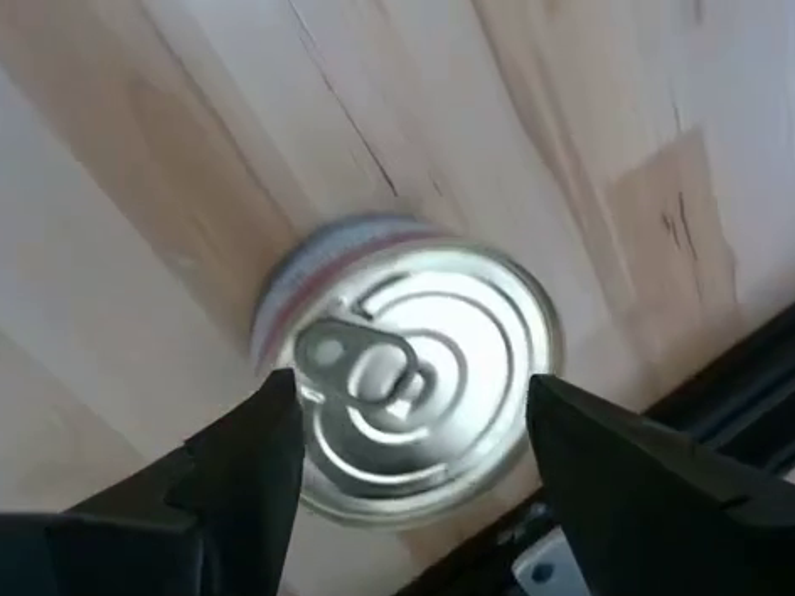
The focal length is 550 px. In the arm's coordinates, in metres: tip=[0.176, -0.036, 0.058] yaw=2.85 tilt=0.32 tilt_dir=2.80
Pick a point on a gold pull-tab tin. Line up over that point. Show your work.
Gold pull-tab tin: at (408, 379)
Where the gripper would land: (377, 340)
Error right in the image ≈ 0.008 m
Error up in the image ≈ -0.012 m
Image right, in the arm's axes = (cos(yaw), sin(yaw)) = (cos(2.85), sin(2.85)) = (-0.958, 0.287)
Image up, in the arm's axes = (-sin(yaw), cos(yaw)) = (-0.287, -0.958)
Move = error right × image right + error up × image up = 0.008 × (-0.958, 0.287) + (-0.012) × (-0.287, -0.958) = (-0.004, 0.014) m
Goal = tip + move = (0.176, -0.036) + (-0.004, 0.014) = (0.172, -0.022) m
Length of the move = √((-0.004)² + 0.014²) = 0.015 m
Already lined up (within 0.02 m)? 0.015 < 0.02, so yes
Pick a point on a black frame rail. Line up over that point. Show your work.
Black frame rail: at (772, 364)
Where the gripper would land: (377, 340)
Error right in the image ≈ 0.191 m
Error up in the image ≈ -0.051 m
Image right, in the arm's axes = (cos(yaw), sin(yaw)) = (cos(2.85), sin(2.85)) = (-0.958, 0.287)
Image up, in the arm's axes = (-sin(yaw), cos(yaw)) = (-0.287, -0.958)
Move = error right × image right + error up × image up = 0.191 × (-0.958, 0.287) + (-0.051) × (-0.287, -0.958) = (-0.168, 0.104) m
Goal = tip + move = (0.176, -0.036) + (-0.168, 0.104) = (0.008, 0.068) m
Length of the move = √((-0.168)² + 0.104²) = 0.198 m
Already lined up (within 0.02 m)? 0.198 ≥ 0.02, so no
